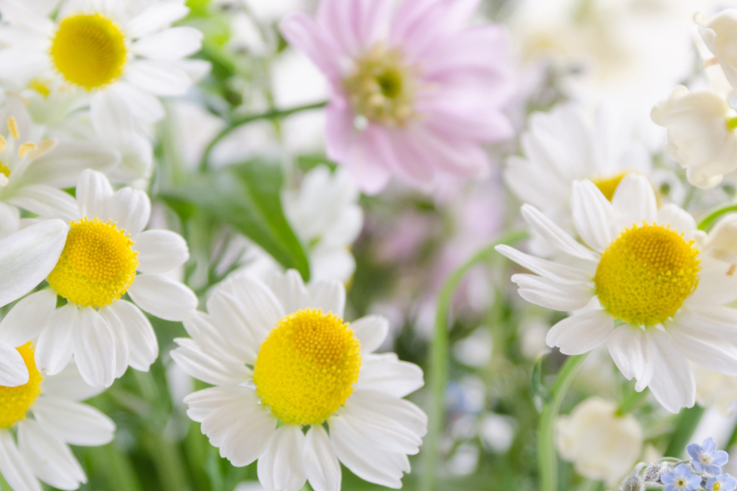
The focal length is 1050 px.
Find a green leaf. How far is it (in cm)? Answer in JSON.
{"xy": [246, 207], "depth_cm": 17.2}
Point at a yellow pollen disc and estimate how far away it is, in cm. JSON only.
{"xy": [307, 367], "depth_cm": 13.4}
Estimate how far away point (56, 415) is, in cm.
14.5
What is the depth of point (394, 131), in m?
0.20
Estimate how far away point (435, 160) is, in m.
0.20
